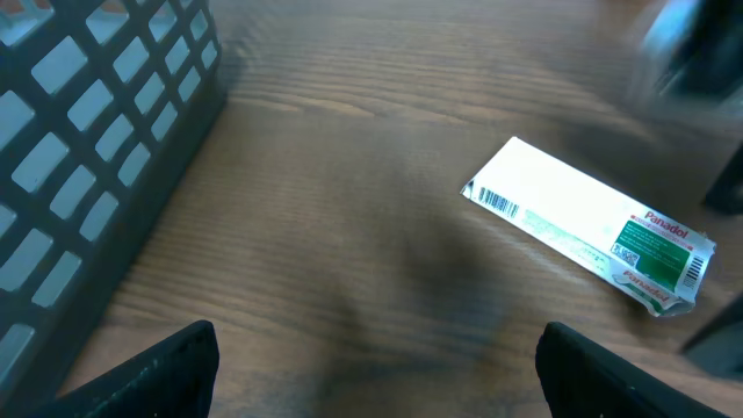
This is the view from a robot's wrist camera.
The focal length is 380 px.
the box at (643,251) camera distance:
20.2 centimetres
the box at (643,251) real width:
5.0 centimetres
